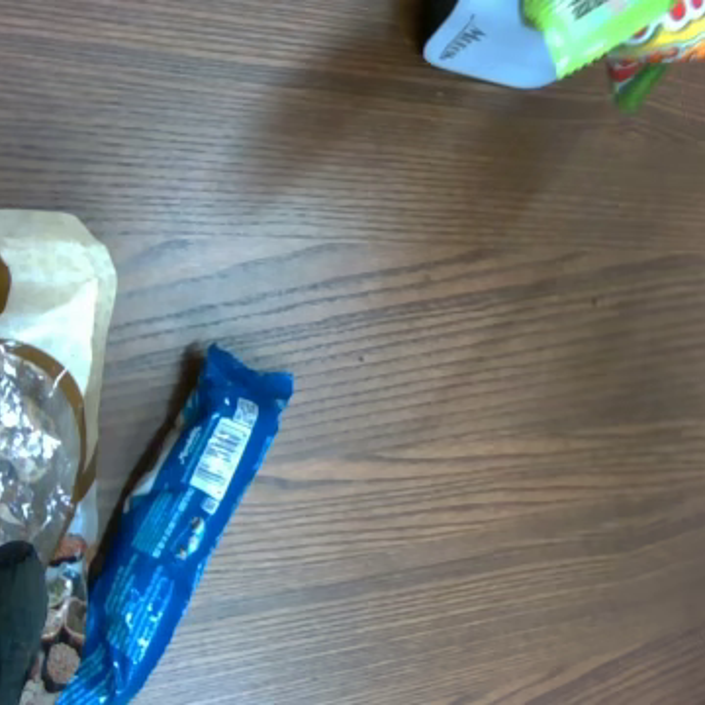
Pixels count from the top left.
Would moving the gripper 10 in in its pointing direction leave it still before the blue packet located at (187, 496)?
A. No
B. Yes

A.

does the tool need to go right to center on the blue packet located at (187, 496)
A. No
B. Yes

A.

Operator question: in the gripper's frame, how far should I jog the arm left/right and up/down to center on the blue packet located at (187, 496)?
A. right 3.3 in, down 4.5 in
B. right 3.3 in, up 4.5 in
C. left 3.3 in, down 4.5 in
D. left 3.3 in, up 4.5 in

C.

